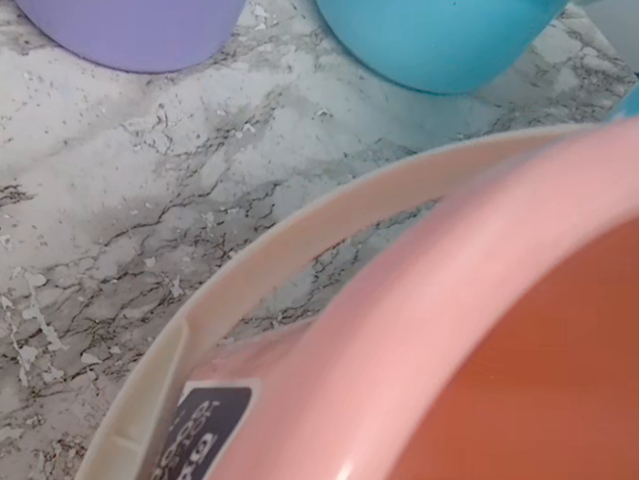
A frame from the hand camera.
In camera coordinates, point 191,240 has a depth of 36.0 cm.
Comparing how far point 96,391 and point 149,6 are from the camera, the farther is point 149,6.
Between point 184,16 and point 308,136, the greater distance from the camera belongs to point 308,136.
